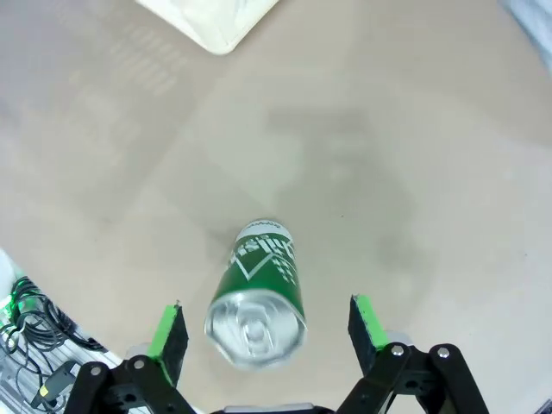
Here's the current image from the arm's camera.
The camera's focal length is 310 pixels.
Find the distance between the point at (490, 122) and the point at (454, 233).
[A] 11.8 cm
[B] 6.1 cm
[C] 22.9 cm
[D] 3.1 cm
[A]
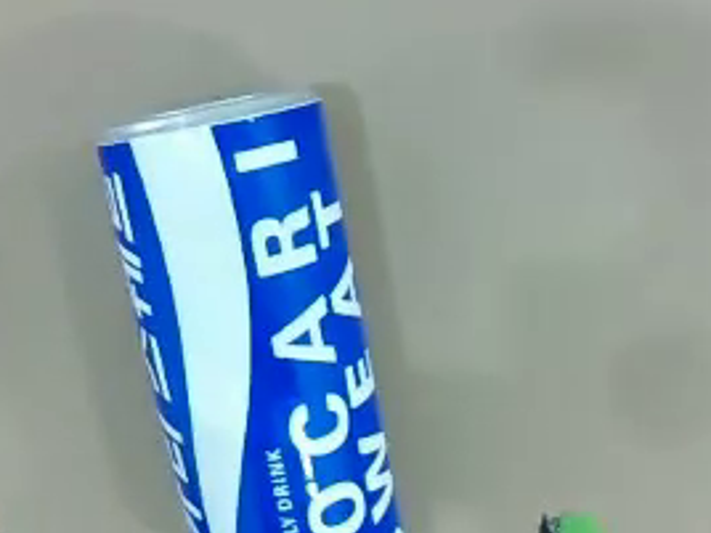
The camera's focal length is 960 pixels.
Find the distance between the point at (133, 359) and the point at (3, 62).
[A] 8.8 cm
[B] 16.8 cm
[A]
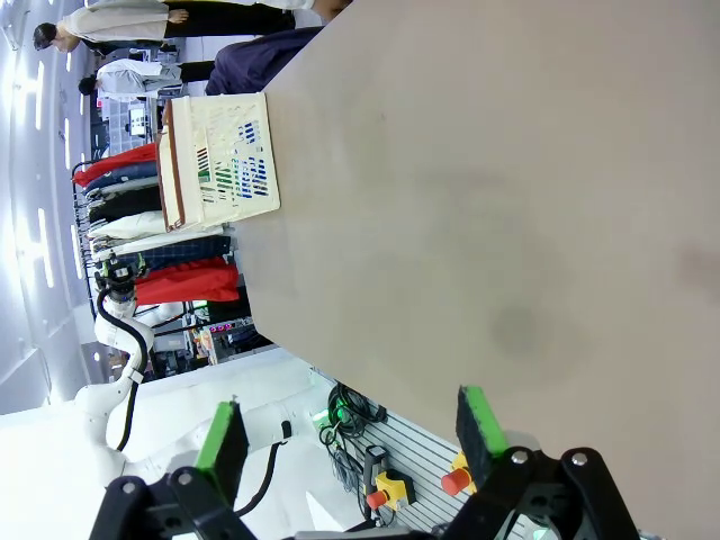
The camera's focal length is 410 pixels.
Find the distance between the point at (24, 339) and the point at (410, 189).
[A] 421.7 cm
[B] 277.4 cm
[A]
